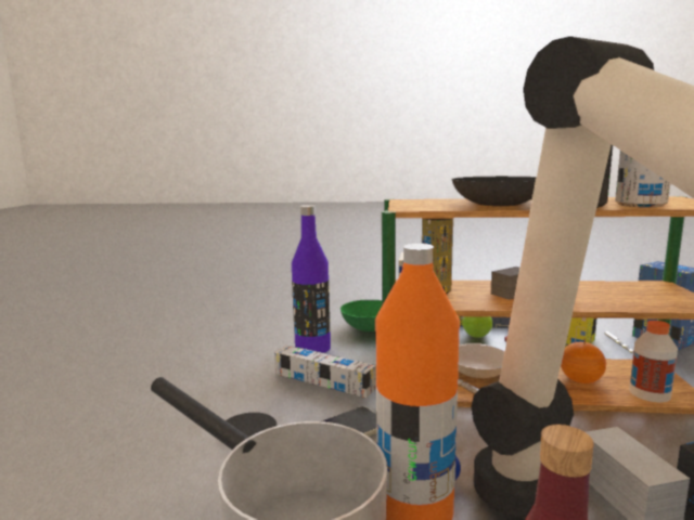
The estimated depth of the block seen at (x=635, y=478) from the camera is 53.9 cm.
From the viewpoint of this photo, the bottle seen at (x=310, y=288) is 98.3 cm away.
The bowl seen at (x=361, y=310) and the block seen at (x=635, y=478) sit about 73.9 cm from each other.
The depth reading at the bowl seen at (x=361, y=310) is 121.5 cm.
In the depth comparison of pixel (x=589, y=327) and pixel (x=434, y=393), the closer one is pixel (x=434, y=393).
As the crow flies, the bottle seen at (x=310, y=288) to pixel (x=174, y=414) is 33.7 cm.
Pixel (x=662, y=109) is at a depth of 33.2 cm.
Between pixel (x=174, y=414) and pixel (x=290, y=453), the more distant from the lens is pixel (x=174, y=414).
